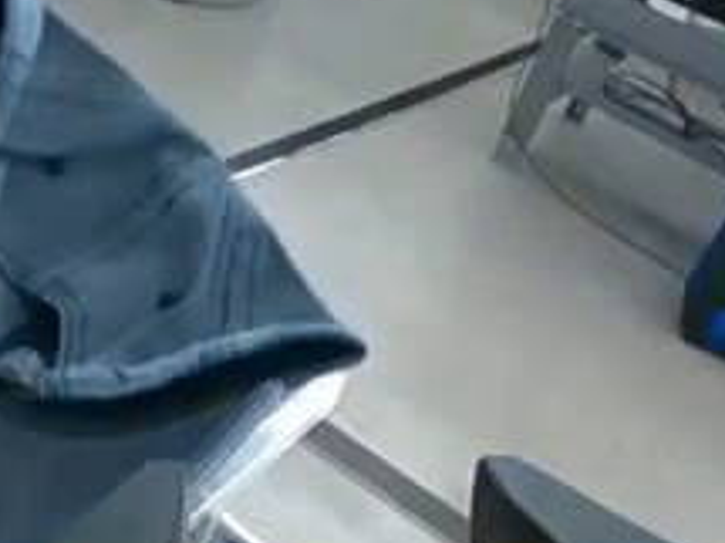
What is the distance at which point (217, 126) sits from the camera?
2.904 metres

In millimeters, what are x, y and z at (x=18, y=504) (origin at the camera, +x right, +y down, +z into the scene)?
(-108, 73, 333)

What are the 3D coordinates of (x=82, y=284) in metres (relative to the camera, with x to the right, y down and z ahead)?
(-0.091, 0.004, 0.351)

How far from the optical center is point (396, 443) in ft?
6.775

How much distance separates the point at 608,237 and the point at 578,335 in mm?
555

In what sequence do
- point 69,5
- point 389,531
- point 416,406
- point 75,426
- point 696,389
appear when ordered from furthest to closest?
point 69,5, point 696,389, point 416,406, point 389,531, point 75,426

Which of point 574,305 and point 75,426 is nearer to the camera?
point 75,426

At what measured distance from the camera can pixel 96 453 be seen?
338 mm

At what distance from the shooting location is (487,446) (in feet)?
7.083

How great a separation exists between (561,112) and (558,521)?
374.5cm

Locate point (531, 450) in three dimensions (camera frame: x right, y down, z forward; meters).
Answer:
(0.326, 0.354, 2.194)

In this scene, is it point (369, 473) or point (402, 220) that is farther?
point (402, 220)

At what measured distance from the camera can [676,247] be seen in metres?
3.147

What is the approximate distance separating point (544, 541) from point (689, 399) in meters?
2.553

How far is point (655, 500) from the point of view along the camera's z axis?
2189 millimetres

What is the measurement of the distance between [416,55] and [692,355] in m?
1.559

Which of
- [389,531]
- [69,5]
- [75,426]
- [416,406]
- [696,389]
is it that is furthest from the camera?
[69,5]

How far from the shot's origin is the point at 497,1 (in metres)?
4.588

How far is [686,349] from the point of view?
2.707 metres

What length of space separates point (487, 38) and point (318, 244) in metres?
1.879

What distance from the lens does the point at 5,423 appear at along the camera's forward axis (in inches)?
13.41

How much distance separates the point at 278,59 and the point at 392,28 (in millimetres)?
673

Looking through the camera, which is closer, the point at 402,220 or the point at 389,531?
the point at 389,531
